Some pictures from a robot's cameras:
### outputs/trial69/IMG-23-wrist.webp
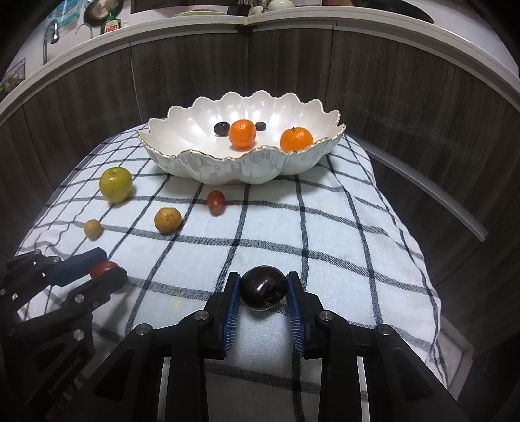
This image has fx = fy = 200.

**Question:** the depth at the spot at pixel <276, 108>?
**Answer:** 0.334 meters

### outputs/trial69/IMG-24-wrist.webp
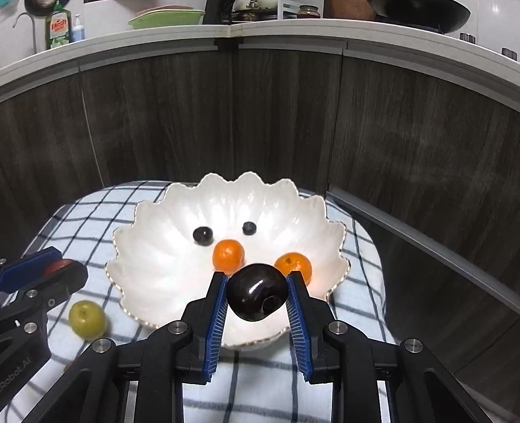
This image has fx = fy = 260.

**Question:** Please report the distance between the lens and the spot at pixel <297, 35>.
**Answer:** 0.468 meters

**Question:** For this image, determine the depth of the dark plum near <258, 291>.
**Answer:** 0.106 meters

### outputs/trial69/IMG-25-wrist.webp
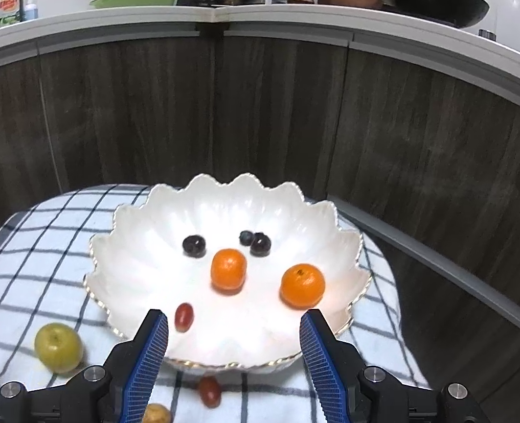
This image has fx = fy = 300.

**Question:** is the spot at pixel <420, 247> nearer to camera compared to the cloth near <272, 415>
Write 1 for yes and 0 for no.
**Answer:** 0

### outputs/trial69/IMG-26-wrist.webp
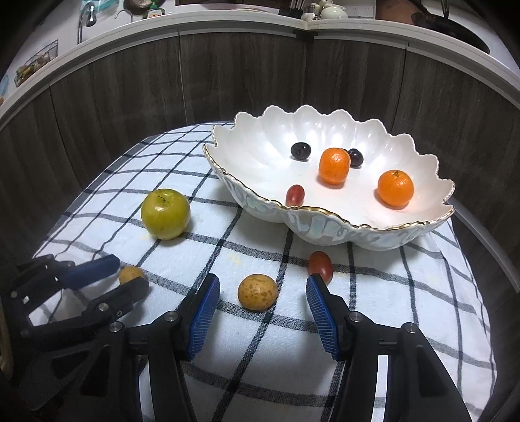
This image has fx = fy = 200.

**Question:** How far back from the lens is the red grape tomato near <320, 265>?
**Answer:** 0.145 meters

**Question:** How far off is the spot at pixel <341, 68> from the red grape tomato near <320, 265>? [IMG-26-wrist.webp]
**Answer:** 0.626 meters

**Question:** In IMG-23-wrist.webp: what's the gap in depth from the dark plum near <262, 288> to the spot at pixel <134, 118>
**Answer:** 0.385 meters

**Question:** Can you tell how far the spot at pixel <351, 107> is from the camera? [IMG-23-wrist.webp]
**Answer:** 0.438 meters

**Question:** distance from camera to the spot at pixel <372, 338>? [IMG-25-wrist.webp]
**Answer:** 0.276 meters

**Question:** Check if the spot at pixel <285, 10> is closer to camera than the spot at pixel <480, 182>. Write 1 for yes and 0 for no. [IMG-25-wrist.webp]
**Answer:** 0

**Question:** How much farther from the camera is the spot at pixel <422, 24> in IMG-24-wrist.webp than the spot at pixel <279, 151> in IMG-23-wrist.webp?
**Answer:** 0.259 meters

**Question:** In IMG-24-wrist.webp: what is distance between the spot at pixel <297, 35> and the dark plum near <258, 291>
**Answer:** 0.563 meters

